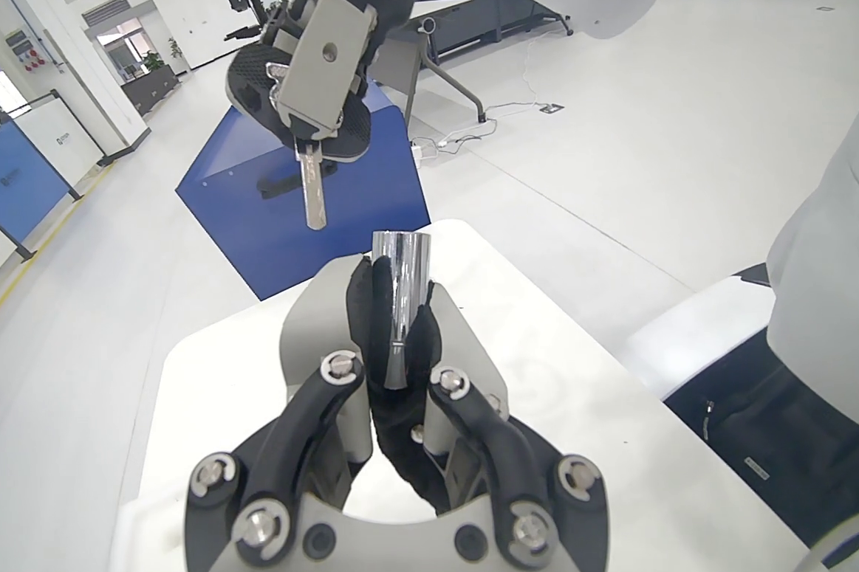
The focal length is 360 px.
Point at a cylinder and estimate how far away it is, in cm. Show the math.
Pixel: (402, 253)
Endpoints: (393, 389), (402, 231)
Size in pixels = √((402 - 393)² + (389 - 231)²) = 158 px
Actual size ≈ 5.1 cm
Depth = focal length · actual size / size in pixels = 360 · 5.1 / 158 = 11.6 cm
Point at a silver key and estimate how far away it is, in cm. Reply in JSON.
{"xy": [306, 153], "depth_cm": 13.3}
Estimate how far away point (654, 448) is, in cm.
31.7
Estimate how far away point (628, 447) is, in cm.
32.4
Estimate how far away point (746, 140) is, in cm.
157.1
